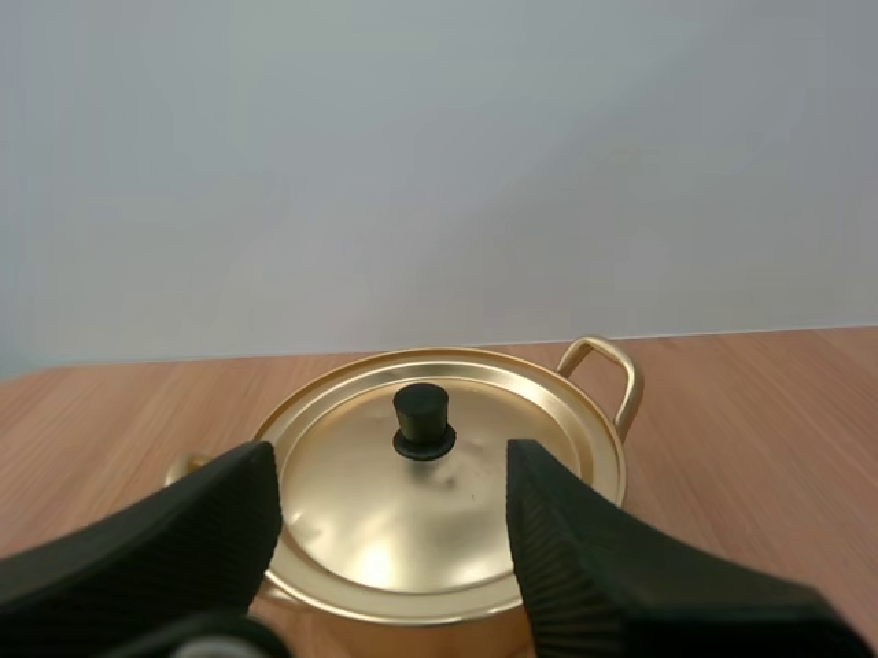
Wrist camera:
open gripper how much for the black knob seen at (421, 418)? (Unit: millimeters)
21 millimeters.
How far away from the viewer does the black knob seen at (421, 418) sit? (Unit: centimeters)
22.0 centimeters.
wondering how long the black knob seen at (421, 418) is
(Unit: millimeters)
33 millimeters.
